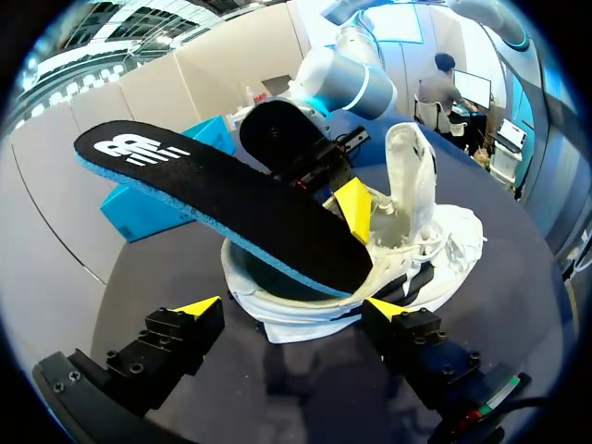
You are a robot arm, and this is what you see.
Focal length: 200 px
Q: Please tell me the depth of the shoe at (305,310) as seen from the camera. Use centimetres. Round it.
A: 13cm
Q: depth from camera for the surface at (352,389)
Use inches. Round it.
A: 5in
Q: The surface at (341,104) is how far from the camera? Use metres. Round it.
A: 0.26m
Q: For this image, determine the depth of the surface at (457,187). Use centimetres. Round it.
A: 27cm
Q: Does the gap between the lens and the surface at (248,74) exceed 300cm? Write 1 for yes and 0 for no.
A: 0
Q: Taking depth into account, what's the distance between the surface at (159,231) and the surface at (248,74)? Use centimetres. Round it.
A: 215cm
